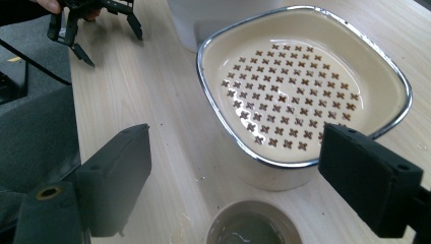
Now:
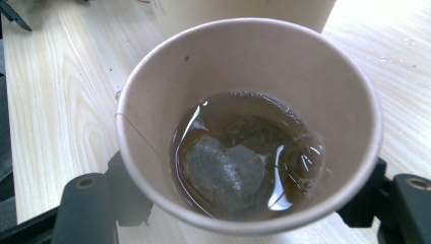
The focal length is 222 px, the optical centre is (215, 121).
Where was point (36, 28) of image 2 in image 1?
[97, 65]
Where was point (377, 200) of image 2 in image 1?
on the gripper
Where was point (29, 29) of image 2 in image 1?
[93, 66]
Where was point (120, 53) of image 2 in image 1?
[169, 107]
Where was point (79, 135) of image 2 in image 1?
hidden
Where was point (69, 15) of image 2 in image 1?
[126, 55]
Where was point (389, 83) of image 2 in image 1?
hidden
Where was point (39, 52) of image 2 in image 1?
[101, 91]
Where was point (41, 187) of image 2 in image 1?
hidden
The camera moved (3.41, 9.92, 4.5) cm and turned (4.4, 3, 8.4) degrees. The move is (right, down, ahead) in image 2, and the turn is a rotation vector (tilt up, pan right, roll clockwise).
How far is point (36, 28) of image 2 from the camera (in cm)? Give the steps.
In image 1: (97, 65)
Lens distortion: small
With the camera's turn undone = (97, 65) rotated by (-4.4, -3, -8.4) degrees = (78, 100)
Shift in y = 100 - 28 = 72 px
Pixels from centre = 100 - 121 = -21 px
Depth = (focal length * move down - pixels from centre * move ahead) / shift = (222 * 9.92 - (-21) * 4.5) / 72 = (2202.24 - (-94.5)) / 72 = 2296.74 / 72 = 31.9 cm
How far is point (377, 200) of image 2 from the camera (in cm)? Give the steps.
In image 1: it moves with the camera, so can't triangulate
Depth by eye ≈ 6.8 cm
